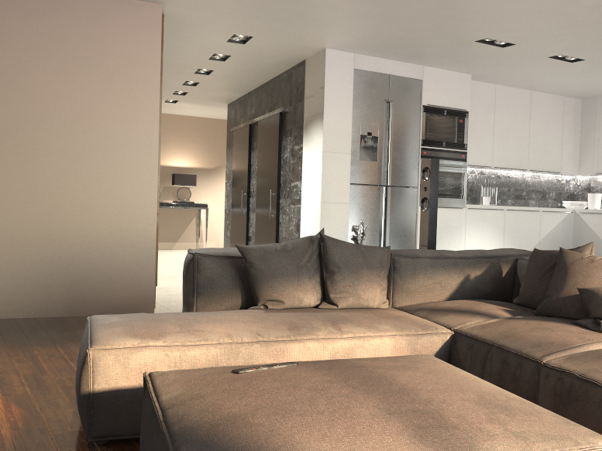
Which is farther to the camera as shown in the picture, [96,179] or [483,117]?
[483,117]

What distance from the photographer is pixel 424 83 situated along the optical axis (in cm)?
738

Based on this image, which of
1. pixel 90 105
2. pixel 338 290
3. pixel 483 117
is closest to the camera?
pixel 338 290

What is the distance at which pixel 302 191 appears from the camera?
24.4 ft

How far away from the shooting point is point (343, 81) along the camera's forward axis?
693 cm

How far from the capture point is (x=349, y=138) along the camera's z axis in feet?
22.9

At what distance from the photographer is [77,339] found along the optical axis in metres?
4.66

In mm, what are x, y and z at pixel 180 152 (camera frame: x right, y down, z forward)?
(-2202, -1355, 13083)

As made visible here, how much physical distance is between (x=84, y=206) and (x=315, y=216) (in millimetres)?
2328

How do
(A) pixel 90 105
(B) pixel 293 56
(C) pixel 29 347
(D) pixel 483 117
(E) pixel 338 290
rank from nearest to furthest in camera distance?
(E) pixel 338 290
(C) pixel 29 347
(A) pixel 90 105
(B) pixel 293 56
(D) pixel 483 117

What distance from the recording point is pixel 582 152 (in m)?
8.85

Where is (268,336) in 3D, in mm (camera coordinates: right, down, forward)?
(-131, 459, 2847)

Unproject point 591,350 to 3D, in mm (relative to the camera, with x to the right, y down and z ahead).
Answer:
(1121, 485, 2523)

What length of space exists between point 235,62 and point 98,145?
2.69 metres

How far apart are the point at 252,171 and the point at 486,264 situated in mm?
5992

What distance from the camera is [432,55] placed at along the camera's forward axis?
6829 mm

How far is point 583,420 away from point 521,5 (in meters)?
3.70

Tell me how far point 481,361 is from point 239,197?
762 centimetres

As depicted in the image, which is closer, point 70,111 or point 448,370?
point 448,370

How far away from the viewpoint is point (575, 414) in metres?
2.21

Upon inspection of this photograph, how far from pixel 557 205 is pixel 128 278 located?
20.1 ft

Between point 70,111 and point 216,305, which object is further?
point 70,111

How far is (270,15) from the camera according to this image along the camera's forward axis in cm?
575
